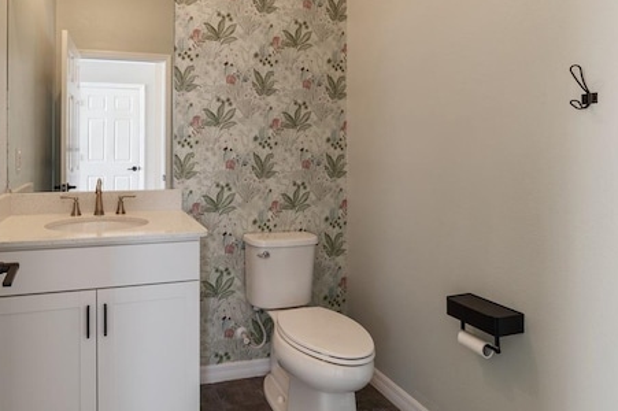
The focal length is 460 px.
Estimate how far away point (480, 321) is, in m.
1.542
